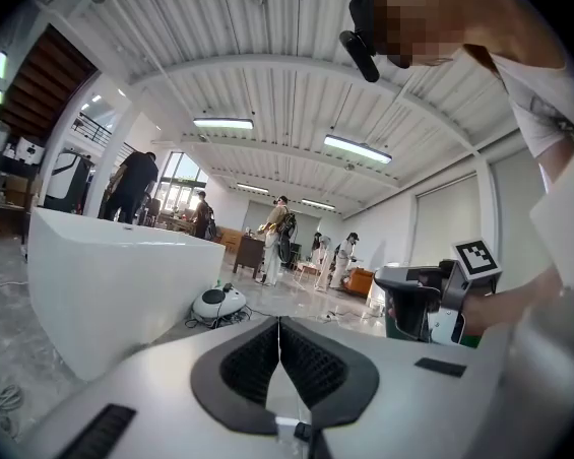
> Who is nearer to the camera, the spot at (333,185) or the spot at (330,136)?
the spot at (330,136)
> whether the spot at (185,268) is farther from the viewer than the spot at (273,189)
no
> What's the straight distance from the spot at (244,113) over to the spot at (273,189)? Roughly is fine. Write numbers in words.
two hundred ninety-two centimetres
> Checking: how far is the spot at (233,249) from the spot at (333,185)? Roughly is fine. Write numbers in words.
four hundred eighteen centimetres
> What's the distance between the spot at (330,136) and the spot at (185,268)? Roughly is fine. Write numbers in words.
two hundred sixty centimetres
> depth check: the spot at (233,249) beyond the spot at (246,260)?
yes
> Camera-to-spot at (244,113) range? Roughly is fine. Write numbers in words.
two hundred forty-three centimetres
